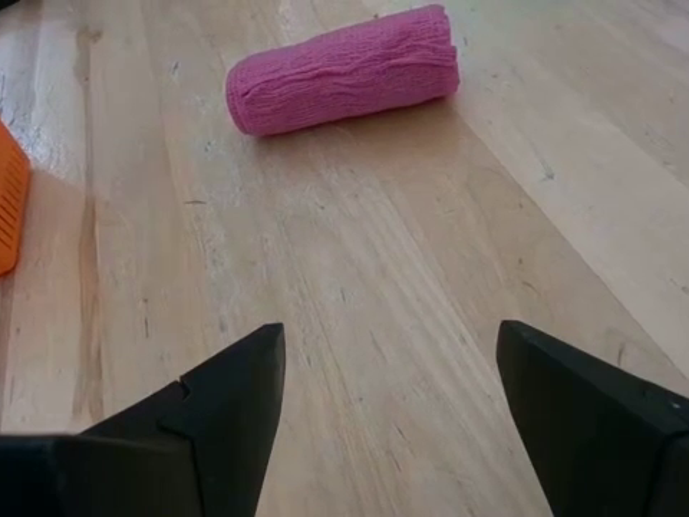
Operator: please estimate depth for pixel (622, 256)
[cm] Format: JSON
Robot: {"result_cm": 15.6}
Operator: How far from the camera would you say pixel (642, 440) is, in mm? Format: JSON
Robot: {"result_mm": 61}
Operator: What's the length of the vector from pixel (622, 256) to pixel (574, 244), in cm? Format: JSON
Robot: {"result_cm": 1.5}
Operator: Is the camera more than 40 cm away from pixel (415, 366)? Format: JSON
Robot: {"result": false}
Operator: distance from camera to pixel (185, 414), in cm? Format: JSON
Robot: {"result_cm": 6.3}
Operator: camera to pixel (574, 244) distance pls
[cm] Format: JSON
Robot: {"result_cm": 16.3}
